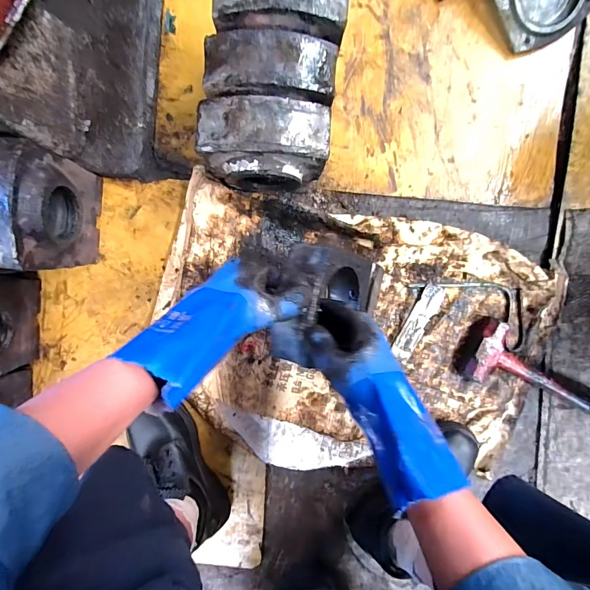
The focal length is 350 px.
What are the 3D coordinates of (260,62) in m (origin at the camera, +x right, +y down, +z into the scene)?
(-0.039, -0.261, 0.395)

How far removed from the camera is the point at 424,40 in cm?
58.0

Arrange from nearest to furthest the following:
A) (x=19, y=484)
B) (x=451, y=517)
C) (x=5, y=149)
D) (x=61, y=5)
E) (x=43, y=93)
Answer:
(x=19, y=484) < (x=451, y=517) < (x=5, y=149) < (x=43, y=93) < (x=61, y=5)

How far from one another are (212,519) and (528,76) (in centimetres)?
86.5

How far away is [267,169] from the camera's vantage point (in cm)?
42.5

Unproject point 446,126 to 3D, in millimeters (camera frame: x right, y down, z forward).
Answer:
(245, -274, 585)

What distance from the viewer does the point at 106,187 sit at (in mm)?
556

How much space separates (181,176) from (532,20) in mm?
598

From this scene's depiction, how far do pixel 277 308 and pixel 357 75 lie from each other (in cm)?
44.2

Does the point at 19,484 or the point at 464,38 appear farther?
the point at 464,38

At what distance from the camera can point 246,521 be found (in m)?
0.60

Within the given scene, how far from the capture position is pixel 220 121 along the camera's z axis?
40.4 cm

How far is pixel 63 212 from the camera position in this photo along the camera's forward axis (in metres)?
0.50

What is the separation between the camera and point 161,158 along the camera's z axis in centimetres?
55.6

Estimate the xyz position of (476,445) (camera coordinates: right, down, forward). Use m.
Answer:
(0.290, 0.241, 0.573)

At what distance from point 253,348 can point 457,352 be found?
0.34 m

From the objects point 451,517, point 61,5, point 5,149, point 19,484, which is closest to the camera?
point 19,484

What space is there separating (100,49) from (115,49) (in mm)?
25

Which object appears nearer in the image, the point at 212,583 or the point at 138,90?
the point at 138,90

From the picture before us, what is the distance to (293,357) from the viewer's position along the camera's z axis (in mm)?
440

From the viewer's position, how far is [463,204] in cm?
58.8

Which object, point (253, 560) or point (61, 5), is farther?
point (253, 560)

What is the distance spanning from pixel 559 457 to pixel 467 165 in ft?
1.68
